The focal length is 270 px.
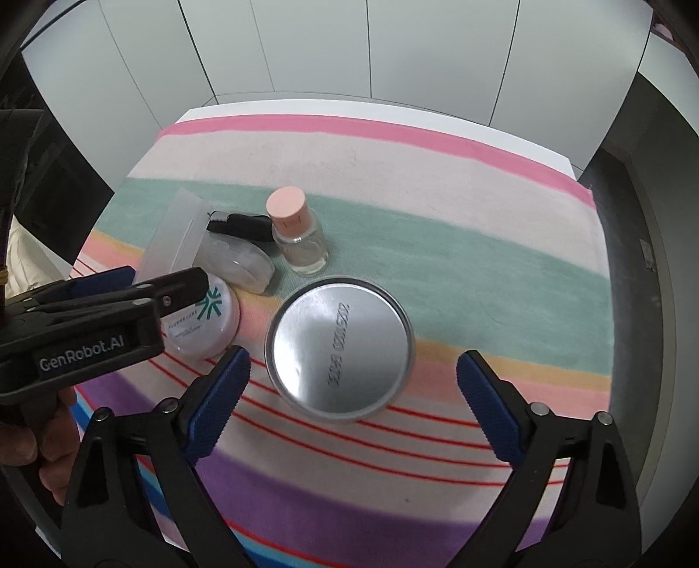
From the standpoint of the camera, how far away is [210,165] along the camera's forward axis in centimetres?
23.2

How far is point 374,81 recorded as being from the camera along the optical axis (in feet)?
2.688

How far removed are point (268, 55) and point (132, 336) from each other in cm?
123.3

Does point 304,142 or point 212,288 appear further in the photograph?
point 304,142

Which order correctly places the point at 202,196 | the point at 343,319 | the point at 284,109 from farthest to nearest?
the point at 284,109 → the point at 202,196 → the point at 343,319

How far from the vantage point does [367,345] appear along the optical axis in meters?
0.095

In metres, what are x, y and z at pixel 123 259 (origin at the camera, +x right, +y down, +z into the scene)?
(-0.222, -0.015, 0.194)

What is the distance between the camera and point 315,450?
126 mm

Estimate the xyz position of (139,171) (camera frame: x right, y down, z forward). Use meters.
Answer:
(-0.277, -0.135, 0.253)

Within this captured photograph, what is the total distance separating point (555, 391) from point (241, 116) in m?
0.406

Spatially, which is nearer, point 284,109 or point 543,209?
point 543,209

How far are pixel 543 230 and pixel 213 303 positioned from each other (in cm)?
24.7

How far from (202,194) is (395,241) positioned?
0.179 meters

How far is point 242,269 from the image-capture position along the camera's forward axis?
0.154m

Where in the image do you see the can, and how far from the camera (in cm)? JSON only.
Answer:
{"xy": [341, 345], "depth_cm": 9.6}

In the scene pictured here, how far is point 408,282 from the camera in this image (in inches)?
6.51

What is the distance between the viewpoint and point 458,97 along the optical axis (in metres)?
0.747

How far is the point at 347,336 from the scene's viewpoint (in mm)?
97
